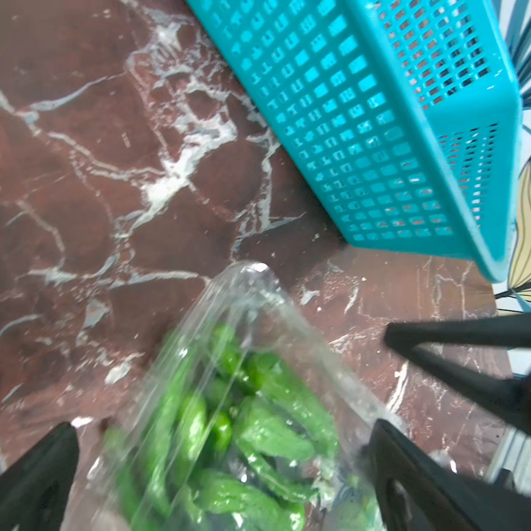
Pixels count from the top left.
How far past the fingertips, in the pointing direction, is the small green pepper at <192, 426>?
3.2 cm
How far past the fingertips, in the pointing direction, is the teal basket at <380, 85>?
12.0 cm
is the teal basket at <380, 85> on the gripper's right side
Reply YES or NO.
YES
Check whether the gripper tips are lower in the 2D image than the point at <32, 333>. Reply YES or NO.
YES
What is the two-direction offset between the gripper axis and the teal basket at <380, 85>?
Right 8.5 cm, then up 9.6 cm
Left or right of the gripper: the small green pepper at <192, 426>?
Left
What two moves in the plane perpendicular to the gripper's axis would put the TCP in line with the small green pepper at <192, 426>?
Left 1.4 cm, then down 4.2 cm
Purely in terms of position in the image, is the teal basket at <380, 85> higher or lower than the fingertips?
Higher
